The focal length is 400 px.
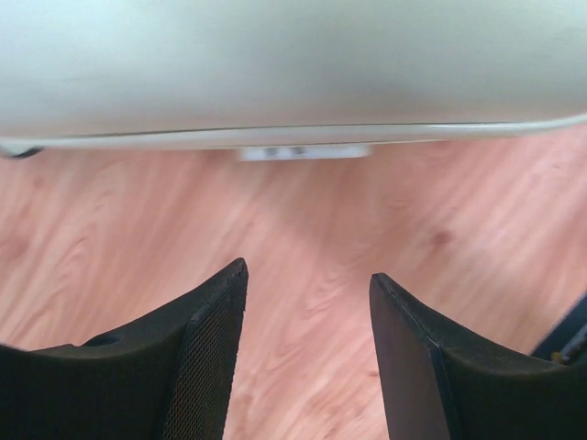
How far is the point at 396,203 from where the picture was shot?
1.040 feet

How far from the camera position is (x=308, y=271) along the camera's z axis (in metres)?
0.339

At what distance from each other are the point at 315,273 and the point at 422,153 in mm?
132

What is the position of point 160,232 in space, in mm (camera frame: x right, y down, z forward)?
(-119, 11, 358)

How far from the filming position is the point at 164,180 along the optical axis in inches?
13.81

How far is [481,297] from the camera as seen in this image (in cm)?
31.5

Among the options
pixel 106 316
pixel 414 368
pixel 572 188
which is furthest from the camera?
pixel 106 316

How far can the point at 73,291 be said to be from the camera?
383 mm

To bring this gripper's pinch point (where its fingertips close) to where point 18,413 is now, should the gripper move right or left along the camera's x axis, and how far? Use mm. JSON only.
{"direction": "left", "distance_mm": 35}

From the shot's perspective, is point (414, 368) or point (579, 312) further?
point (579, 312)

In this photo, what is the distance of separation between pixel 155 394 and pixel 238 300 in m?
0.066

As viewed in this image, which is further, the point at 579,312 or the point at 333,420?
the point at 333,420

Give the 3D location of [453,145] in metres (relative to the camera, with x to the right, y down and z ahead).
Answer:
(0.124, -0.058, 0.303)

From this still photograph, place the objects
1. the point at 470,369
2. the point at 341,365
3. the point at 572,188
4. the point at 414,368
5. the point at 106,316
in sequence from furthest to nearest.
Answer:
the point at 106,316, the point at 341,365, the point at 572,188, the point at 414,368, the point at 470,369

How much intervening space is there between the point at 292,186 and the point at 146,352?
10.44 inches

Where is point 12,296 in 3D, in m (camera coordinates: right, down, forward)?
(-0.277, 0.076, 0.396)

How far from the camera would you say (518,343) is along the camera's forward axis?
31.5cm

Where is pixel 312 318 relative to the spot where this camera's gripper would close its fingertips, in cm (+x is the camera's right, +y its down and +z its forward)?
(1.2, 6.6, 19.5)

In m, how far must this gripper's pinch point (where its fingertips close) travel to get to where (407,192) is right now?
0.191

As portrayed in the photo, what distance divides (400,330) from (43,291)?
397 mm

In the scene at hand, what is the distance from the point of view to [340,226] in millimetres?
328

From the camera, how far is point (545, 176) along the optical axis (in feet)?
0.963

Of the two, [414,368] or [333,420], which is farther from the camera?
[333,420]

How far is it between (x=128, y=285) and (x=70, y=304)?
0.067 metres

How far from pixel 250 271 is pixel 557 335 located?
25.9 cm

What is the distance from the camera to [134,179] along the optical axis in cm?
35.6

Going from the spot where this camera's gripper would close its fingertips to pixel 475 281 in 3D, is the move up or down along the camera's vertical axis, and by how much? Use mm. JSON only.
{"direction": "down", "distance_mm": 30}
